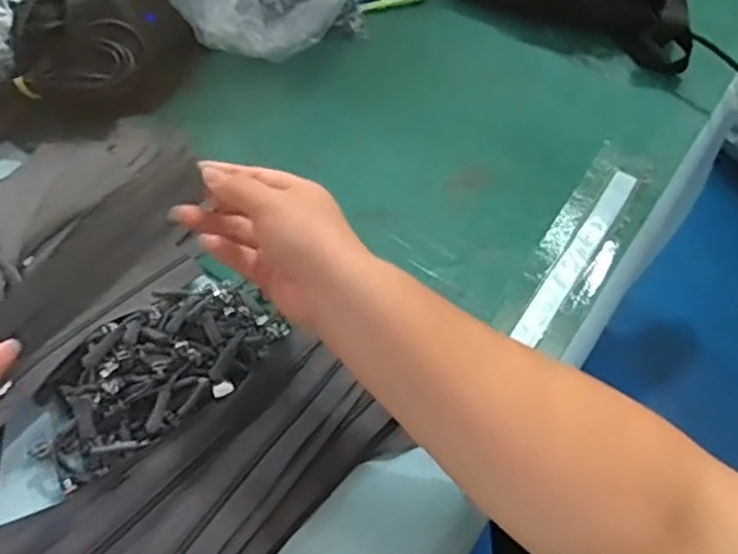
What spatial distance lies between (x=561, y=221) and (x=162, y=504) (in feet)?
1.149

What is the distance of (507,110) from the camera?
24.51 inches

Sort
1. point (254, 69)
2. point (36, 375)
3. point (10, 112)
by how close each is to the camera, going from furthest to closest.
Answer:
1. point (254, 69)
2. point (10, 112)
3. point (36, 375)

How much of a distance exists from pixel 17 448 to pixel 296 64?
41.6 cm

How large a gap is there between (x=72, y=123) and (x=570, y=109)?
0.444m

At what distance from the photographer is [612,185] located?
568 millimetres

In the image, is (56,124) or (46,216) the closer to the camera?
(46,216)

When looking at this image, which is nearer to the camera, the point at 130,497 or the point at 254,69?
the point at 130,497

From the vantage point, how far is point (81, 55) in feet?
1.908

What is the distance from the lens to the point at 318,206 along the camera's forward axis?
1.342 feet

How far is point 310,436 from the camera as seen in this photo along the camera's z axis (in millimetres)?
429

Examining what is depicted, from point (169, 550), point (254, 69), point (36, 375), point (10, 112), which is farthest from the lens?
point (254, 69)

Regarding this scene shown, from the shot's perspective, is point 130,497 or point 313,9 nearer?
point 130,497

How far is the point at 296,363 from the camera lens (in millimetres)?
469

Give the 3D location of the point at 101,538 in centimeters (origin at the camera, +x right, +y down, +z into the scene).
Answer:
(-15.1, 14.8, 41.2)

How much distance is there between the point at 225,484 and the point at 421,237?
0.767 ft

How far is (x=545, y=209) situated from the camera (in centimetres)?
55.3

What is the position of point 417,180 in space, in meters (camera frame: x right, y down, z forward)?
(0.042, -0.083, 0.579)

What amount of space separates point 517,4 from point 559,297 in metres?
0.365

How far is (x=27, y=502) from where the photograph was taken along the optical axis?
1.424 feet

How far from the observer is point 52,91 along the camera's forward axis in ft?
1.924

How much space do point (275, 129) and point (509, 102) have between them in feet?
0.716

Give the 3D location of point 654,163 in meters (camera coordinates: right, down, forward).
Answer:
(0.253, -0.100, 0.582)
